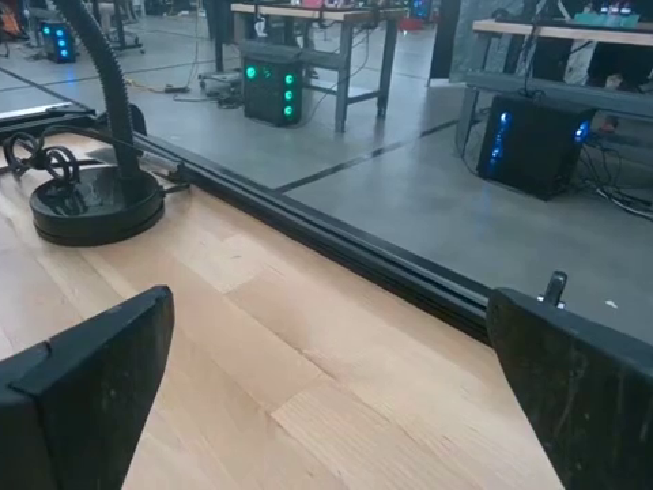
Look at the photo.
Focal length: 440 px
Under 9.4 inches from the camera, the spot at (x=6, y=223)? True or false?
false

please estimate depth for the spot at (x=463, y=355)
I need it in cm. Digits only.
31.3

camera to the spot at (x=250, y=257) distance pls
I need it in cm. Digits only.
39.9

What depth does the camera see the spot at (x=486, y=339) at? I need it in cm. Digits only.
32.3

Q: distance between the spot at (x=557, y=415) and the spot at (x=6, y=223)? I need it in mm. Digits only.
507

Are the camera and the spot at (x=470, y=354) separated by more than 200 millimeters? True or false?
true

